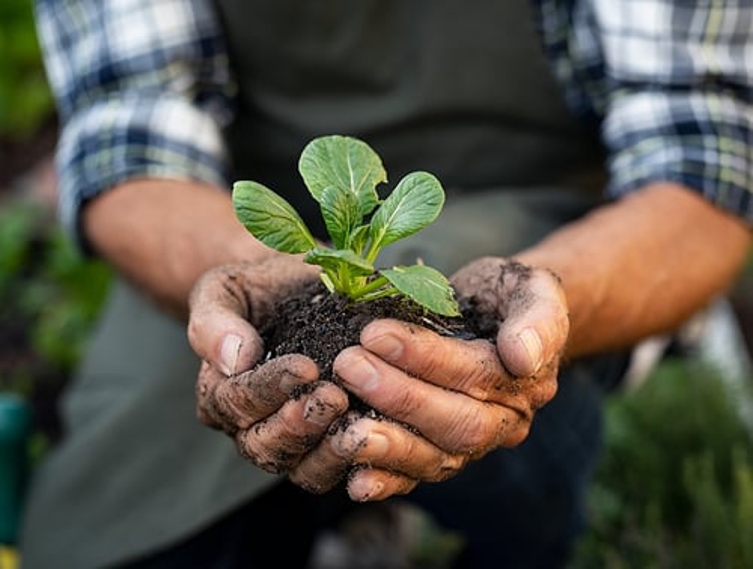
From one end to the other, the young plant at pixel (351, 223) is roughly 108mm.
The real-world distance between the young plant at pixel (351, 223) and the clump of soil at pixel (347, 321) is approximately 44mm.
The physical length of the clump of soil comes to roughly 100mm.
